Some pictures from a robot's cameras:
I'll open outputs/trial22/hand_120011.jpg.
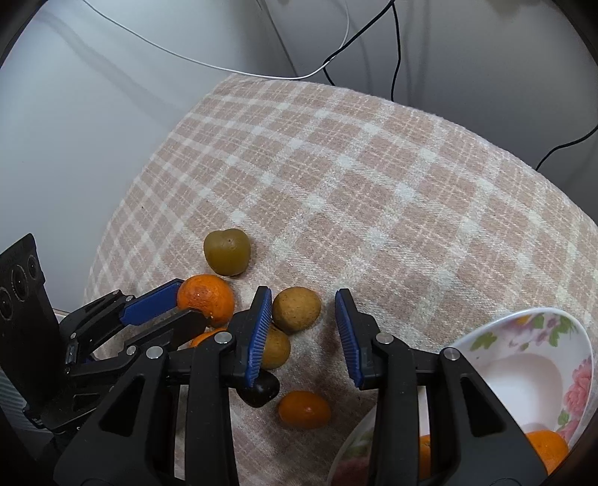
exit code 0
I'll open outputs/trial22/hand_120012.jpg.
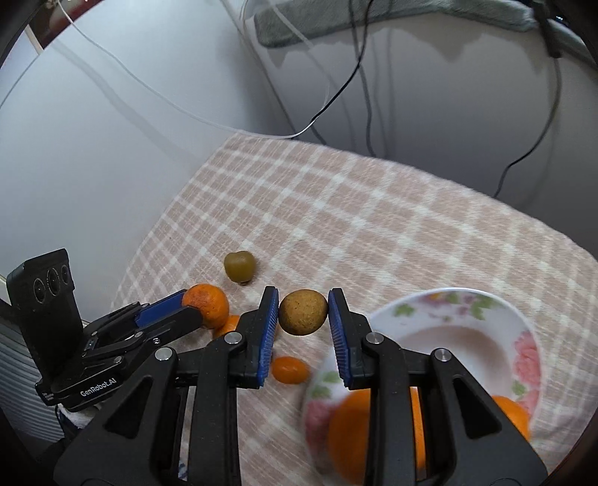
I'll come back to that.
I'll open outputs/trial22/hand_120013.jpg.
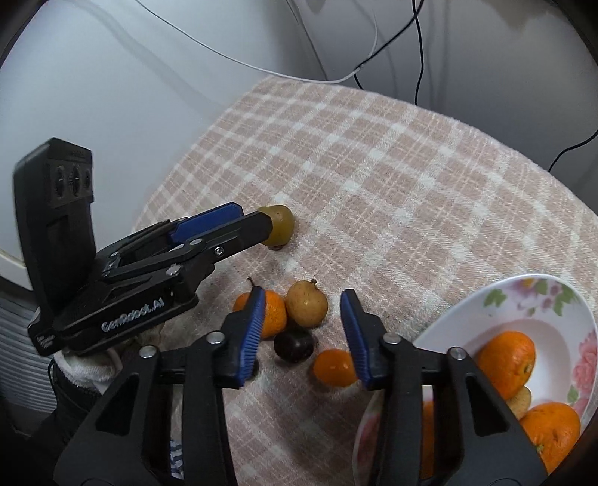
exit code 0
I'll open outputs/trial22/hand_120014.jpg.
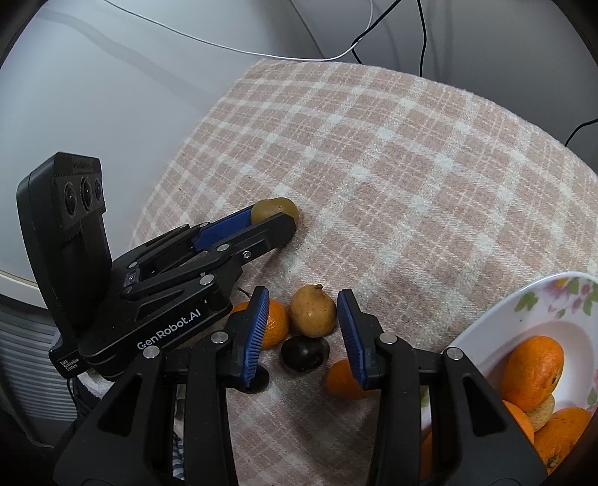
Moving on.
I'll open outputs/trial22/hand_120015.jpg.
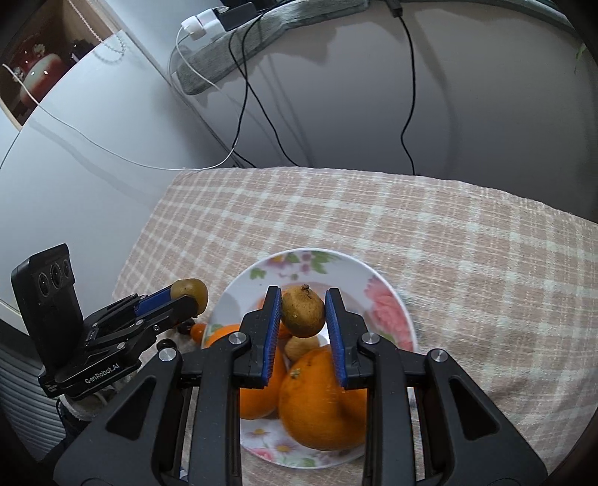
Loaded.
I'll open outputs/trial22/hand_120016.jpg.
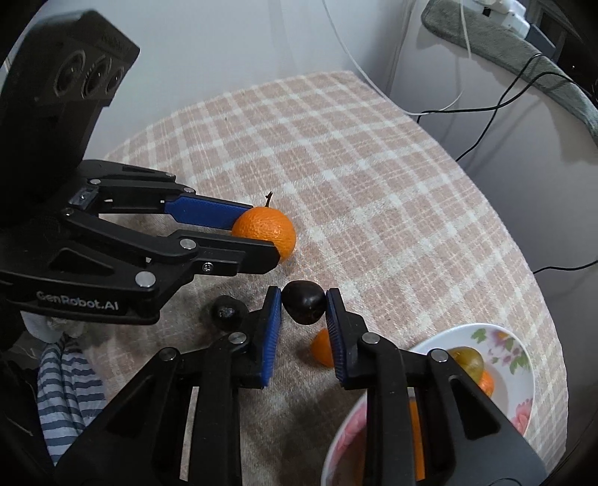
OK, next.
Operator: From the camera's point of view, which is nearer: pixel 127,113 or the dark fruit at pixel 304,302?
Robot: The dark fruit at pixel 304,302
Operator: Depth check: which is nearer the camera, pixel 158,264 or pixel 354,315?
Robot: Pixel 158,264
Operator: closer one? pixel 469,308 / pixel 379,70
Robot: Pixel 469,308
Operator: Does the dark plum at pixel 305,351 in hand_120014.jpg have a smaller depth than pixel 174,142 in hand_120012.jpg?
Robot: Yes
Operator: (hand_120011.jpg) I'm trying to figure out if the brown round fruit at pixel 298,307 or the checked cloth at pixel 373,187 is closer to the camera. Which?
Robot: The brown round fruit
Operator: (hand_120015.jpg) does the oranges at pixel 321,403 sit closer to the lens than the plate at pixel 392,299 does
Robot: Yes
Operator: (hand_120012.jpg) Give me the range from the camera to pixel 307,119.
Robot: 467 millimetres
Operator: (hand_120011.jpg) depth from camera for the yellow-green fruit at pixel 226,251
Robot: 140 millimetres
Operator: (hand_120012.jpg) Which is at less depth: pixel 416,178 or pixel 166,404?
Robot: Pixel 166,404
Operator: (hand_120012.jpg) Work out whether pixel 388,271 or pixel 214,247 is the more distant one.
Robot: Pixel 214,247
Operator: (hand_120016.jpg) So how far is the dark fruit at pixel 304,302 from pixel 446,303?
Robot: 119 millimetres
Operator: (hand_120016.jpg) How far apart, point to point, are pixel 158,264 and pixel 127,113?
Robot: 294 millimetres
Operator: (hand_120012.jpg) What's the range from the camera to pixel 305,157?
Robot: 288 millimetres
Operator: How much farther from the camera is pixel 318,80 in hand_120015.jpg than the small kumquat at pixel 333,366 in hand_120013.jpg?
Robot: 186 millimetres
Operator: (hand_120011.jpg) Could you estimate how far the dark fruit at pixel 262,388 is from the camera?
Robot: 107 millimetres
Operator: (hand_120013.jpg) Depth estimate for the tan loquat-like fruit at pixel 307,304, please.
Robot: 134 millimetres
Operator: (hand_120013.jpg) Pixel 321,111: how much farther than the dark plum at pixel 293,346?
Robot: 98 millimetres
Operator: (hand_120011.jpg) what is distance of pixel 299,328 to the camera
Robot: 119 millimetres
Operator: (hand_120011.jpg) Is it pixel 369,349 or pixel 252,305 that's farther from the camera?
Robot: Pixel 252,305
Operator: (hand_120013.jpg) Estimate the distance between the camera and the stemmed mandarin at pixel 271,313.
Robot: 137 millimetres
